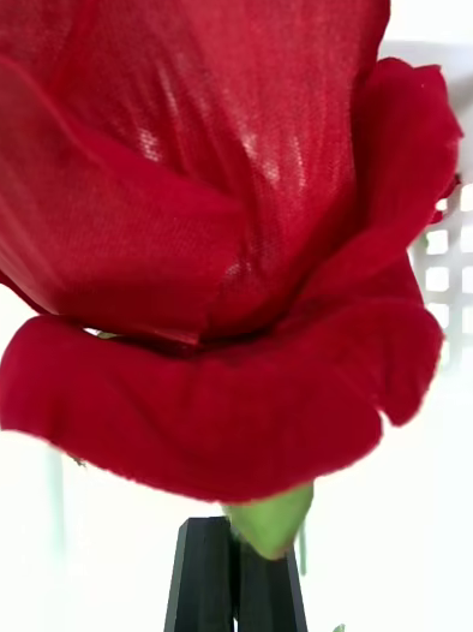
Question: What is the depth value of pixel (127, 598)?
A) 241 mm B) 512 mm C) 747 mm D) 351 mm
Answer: D

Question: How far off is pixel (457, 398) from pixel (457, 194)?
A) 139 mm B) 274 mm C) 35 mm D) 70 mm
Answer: A

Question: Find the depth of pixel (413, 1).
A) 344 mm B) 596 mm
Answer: A

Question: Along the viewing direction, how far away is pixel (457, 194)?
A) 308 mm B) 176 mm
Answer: A

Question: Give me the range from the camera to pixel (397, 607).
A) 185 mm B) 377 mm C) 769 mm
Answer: B

